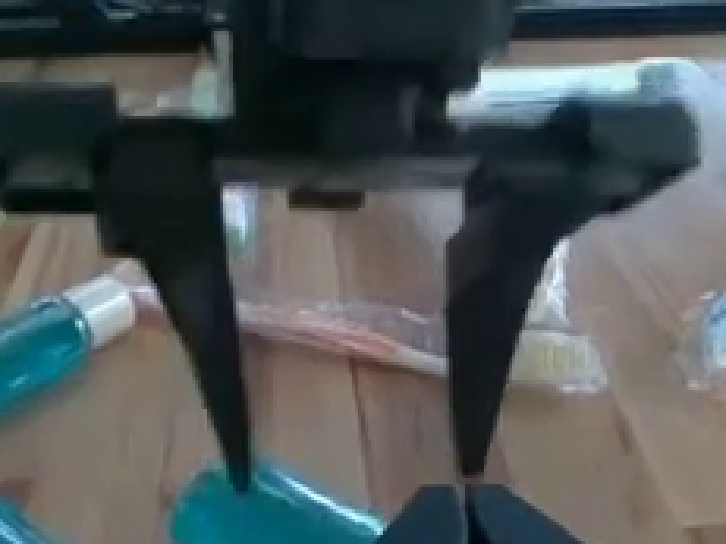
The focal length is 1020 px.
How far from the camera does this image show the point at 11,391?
33.4 centimetres

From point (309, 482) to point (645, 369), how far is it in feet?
0.42

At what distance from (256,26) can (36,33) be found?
46.3cm

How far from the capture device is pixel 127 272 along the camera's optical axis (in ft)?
1.37

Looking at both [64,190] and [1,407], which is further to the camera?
[1,407]

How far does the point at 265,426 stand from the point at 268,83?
4.78 inches

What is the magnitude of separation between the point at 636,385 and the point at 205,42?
0.43 m

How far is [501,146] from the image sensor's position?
27.0 centimetres

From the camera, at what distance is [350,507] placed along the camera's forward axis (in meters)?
0.28

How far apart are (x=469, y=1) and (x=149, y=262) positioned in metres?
0.10

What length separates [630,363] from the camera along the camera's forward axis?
0.36 metres

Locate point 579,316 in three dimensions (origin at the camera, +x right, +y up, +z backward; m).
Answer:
(0.083, -0.017, -0.387)

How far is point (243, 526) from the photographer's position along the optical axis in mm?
270

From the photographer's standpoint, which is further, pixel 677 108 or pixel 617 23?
pixel 617 23

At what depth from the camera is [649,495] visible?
299mm

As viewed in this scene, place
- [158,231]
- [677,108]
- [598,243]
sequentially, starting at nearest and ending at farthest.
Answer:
[158,231]
[677,108]
[598,243]

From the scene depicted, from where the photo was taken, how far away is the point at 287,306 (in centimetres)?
39.0

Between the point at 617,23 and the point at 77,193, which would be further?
the point at 617,23

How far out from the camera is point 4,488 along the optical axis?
306 mm

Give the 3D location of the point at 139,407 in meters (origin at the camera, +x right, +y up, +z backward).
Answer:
(-0.075, -0.046, -0.340)

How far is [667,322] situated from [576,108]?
0.479 feet

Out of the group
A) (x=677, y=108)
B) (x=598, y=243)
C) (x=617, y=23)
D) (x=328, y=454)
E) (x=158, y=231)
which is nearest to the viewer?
(x=158, y=231)

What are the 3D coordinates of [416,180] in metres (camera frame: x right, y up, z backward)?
(0.014, 0.024, -0.273)
